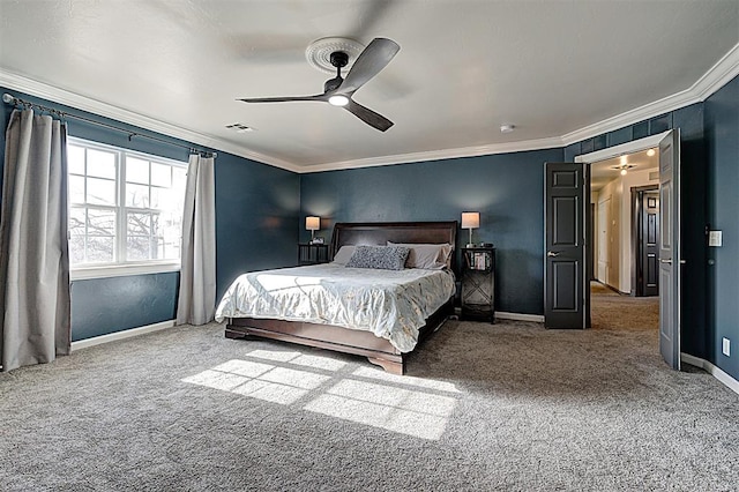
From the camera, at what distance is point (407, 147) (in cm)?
549

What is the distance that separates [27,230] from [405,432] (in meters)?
3.59

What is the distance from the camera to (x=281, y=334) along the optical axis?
3764mm

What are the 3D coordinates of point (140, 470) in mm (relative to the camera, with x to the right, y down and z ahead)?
(-1098, 1076, 1755)

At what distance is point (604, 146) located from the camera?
14.4 ft

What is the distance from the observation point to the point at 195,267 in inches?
184

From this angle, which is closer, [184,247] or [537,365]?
[537,365]

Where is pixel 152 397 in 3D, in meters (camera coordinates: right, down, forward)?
(-1.51, 1.06, 2.56)

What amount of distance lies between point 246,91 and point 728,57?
3.89 meters

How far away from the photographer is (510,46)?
2.63 metres

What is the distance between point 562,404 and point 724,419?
920 mm

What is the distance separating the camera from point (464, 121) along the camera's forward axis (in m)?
4.31

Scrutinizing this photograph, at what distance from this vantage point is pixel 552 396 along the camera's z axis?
2.58 m

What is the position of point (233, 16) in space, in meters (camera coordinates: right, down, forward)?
(-0.85, -1.44, 2.29)

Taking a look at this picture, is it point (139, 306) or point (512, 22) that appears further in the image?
point (139, 306)

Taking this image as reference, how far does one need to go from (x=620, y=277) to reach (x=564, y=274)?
4310 mm

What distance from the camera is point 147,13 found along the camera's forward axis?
226cm

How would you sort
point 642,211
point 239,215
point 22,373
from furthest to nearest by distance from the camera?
1. point 642,211
2. point 239,215
3. point 22,373

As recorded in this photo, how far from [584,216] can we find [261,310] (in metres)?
4.06

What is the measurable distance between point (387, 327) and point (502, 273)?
2.92 meters

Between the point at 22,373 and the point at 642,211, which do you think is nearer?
the point at 22,373

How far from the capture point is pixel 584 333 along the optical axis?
439 centimetres

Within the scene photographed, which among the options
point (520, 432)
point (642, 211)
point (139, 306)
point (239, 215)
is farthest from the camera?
point (642, 211)
